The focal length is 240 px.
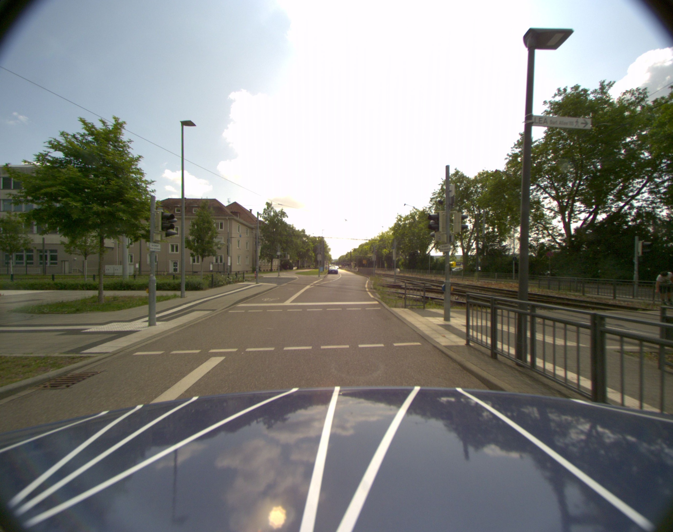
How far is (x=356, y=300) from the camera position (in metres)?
8.68

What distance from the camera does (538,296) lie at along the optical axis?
414 inches

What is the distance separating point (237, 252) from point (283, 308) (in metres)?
37.9

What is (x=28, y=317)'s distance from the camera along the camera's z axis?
26.2 ft

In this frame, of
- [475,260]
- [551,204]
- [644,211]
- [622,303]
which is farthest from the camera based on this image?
[475,260]

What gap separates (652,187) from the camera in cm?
1886

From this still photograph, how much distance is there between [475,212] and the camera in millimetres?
46744

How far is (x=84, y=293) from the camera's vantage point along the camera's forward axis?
1313 centimetres

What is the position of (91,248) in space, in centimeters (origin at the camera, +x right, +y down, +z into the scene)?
(-1908, -155, 1829)

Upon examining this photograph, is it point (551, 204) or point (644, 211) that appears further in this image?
point (551, 204)

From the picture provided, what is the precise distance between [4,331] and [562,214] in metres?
42.9

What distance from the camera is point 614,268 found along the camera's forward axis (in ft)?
69.3

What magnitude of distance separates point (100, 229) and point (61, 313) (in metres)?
3.41

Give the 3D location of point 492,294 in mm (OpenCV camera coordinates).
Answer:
(7461, 1267, 11379)

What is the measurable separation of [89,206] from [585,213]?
37.4 m

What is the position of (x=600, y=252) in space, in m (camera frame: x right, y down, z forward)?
(24.77, -1.48, 22.25)

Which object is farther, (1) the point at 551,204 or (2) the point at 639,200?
(1) the point at 551,204

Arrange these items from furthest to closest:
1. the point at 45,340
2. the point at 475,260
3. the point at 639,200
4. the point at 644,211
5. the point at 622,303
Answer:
1. the point at 475,260
2. the point at 639,200
3. the point at 644,211
4. the point at 622,303
5. the point at 45,340

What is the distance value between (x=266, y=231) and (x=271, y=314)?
46191 mm

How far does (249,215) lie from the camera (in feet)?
210

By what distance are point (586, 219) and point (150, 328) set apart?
116 ft

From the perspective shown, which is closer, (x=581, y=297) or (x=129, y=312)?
(x=129, y=312)

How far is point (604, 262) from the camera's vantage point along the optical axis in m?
21.9
